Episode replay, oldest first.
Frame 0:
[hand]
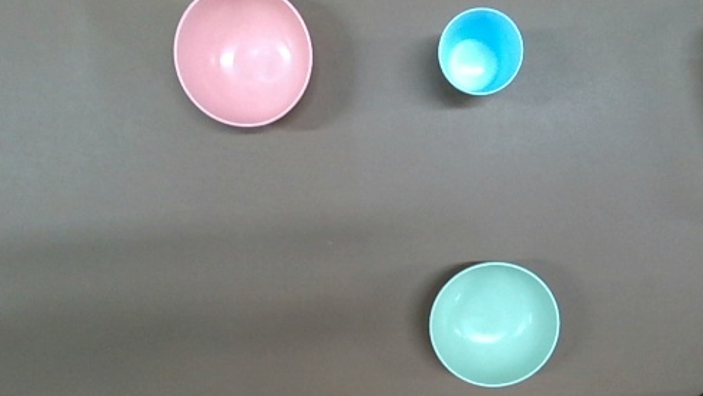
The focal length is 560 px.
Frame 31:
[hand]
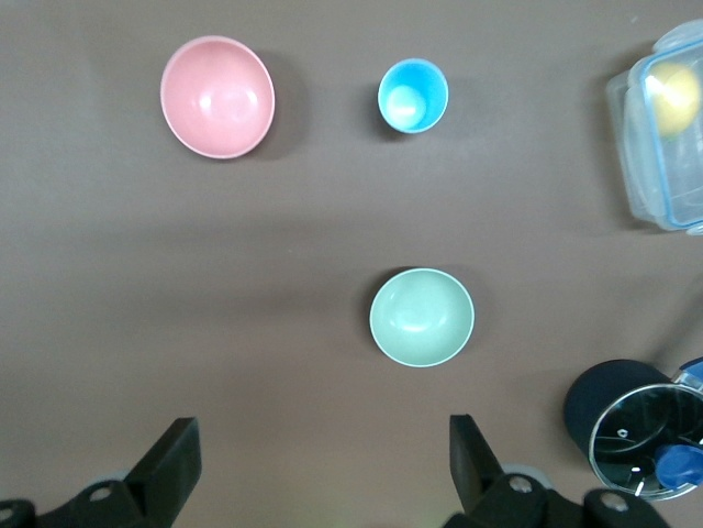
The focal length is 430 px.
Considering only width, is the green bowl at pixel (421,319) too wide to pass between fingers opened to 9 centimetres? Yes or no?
yes

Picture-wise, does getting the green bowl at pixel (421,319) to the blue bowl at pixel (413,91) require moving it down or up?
up

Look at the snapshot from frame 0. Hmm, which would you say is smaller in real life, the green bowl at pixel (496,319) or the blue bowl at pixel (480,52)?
the blue bowl

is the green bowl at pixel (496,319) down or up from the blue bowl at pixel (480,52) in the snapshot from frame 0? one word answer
down

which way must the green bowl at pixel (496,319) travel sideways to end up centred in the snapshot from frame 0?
left

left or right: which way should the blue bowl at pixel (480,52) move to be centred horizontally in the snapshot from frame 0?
left

